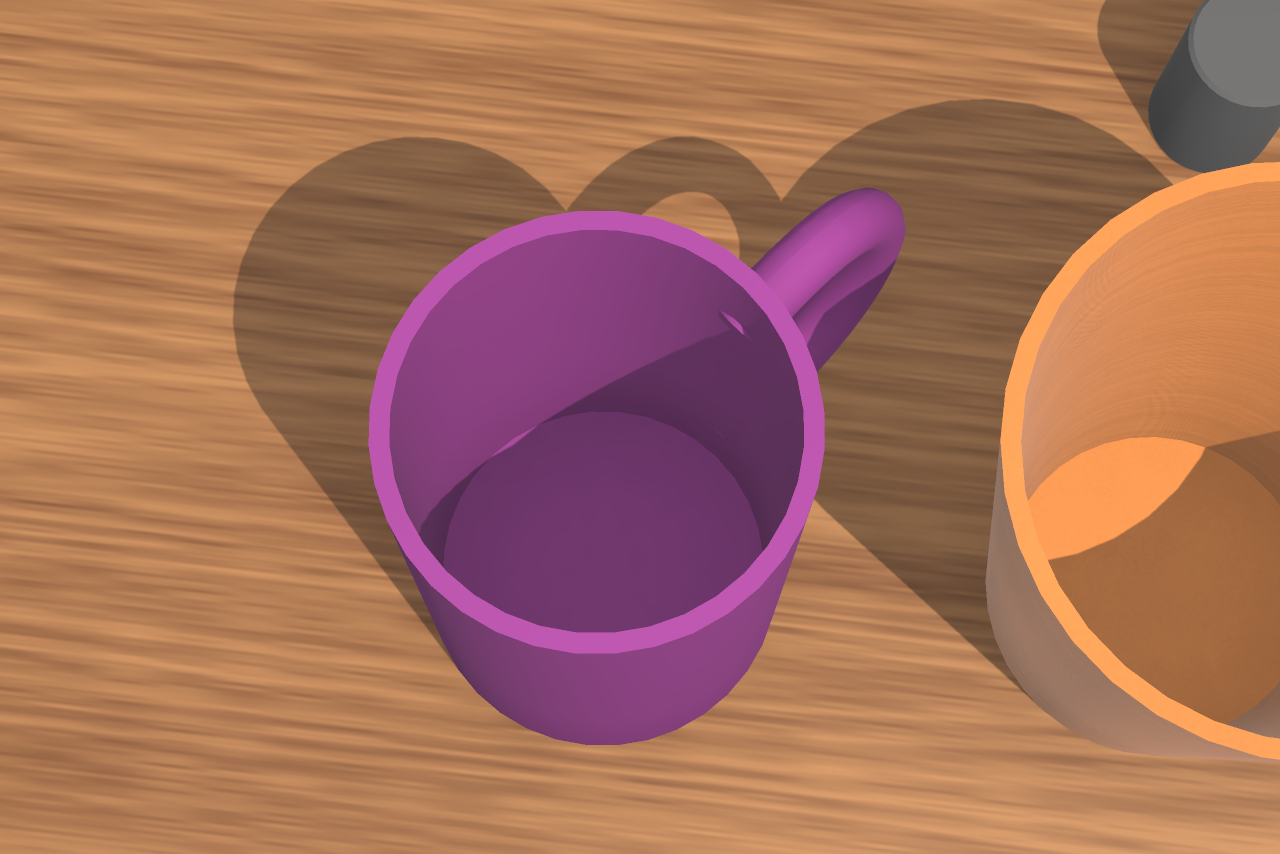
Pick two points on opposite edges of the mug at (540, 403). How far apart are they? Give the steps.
True span ≈ 6.6 cm
Endpoints: (386, 350), (813, 498)
Span in pixels = √((813 − 386)² + (498 − 350)²) = 452 px
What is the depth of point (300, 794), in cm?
46.3
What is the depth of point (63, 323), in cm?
48.4
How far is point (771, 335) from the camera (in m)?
0.371
